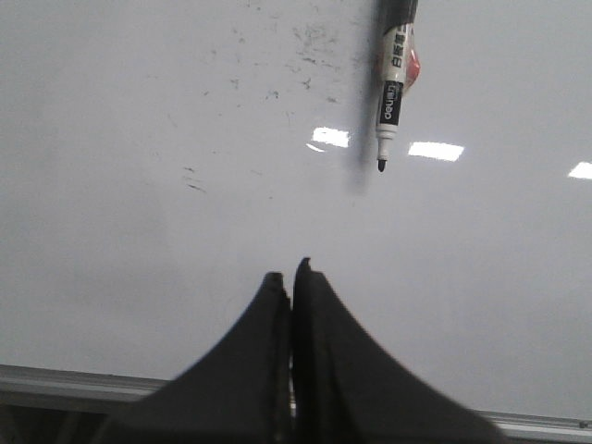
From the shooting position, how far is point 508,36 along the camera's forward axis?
324 millimetres

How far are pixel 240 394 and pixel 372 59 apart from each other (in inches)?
11.51

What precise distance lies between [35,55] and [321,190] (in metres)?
0.213

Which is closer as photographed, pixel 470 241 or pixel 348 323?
pixel 348 323

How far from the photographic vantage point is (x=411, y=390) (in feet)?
0.216

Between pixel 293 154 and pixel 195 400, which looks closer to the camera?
pixel 195 400

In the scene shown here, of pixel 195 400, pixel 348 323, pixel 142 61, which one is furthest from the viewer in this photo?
pixel 142 61

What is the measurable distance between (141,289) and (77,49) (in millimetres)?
169

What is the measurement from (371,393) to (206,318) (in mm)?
283

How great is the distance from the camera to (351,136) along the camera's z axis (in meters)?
0.323

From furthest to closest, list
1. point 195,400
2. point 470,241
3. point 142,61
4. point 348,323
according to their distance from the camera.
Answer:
point 470,241
point 142,61
point 348,323
point 195,400

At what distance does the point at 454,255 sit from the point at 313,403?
0.284 meters

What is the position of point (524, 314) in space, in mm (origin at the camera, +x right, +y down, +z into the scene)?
(172, 85, 344)

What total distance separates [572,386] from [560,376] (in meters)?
0.013

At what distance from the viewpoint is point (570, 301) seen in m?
0.345

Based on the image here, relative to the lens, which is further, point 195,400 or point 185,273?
point 185,273

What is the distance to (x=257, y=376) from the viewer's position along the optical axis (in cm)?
6.8

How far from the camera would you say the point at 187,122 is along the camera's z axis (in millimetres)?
315

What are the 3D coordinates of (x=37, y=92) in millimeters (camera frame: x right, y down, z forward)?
(-175, -74, 308)

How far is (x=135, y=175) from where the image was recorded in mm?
317

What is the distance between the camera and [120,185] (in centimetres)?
31.7

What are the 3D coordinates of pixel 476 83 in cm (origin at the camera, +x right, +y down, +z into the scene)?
(12.8, -8.4, 32.5)

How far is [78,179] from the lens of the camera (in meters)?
0.315
